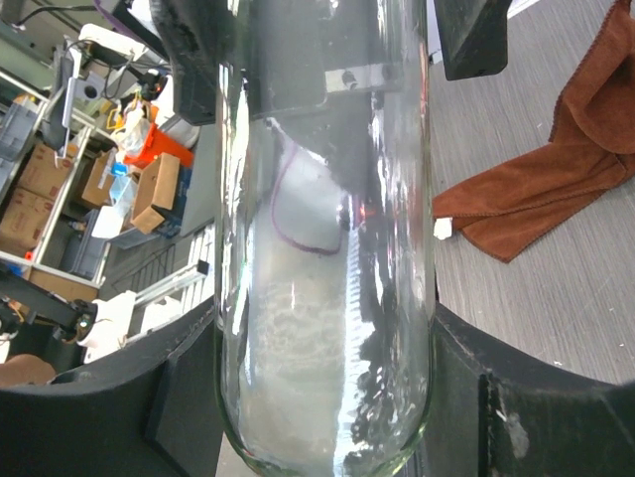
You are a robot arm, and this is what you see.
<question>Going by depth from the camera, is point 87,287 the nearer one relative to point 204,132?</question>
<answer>No</answer>
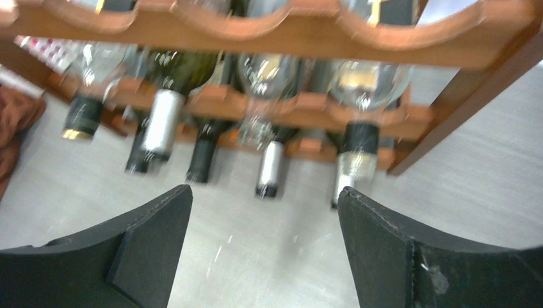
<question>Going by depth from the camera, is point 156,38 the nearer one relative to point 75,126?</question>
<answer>Yes</answer>
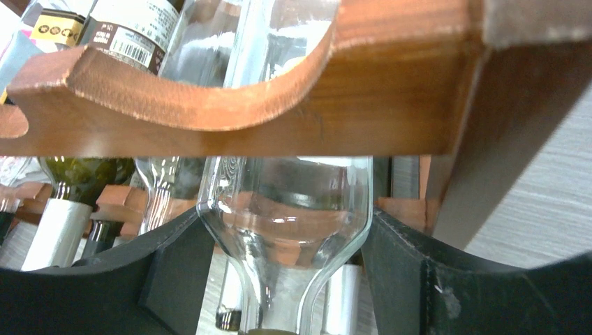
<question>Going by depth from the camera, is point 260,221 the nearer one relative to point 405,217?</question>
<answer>Yes</answer>
